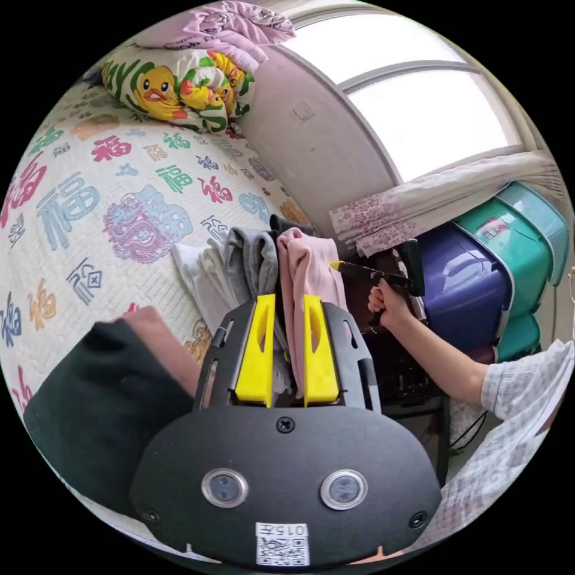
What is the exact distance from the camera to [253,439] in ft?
0.133

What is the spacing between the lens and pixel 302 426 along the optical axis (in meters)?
0.044

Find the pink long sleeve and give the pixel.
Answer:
[308, 272]

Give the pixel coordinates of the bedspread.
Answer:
(90, 197)
